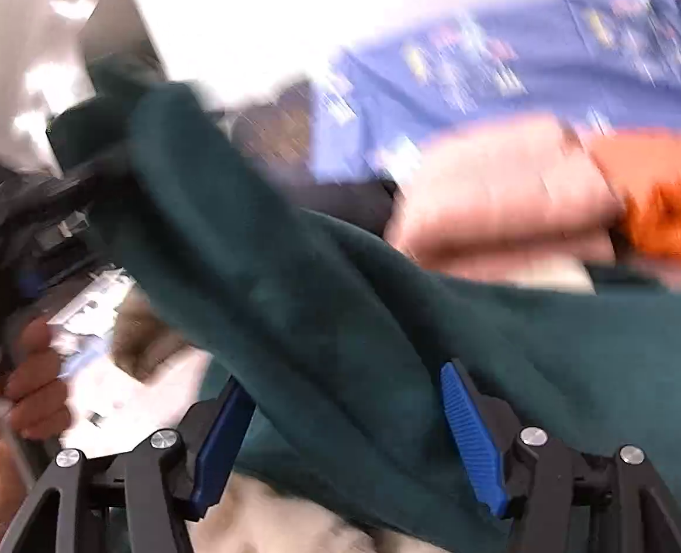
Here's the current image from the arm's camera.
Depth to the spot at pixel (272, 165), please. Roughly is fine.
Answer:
139 centimetres
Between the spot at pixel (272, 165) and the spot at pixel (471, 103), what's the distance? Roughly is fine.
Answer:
81 centimetres
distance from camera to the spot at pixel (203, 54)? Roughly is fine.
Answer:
146 centimetres
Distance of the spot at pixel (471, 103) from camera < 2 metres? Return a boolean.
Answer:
True
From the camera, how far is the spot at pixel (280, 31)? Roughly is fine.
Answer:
123 centimetres
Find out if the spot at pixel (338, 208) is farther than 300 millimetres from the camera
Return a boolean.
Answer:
True
